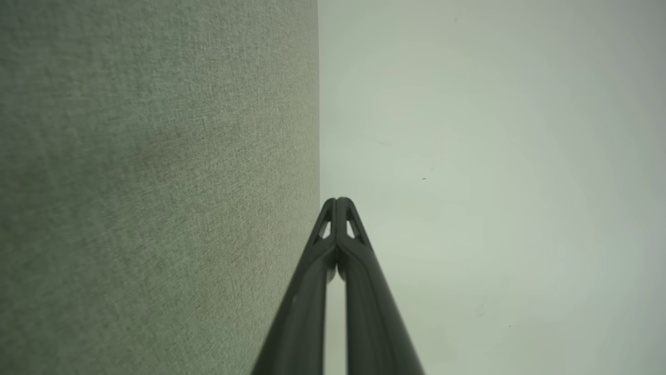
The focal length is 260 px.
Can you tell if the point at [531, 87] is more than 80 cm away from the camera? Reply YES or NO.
NO
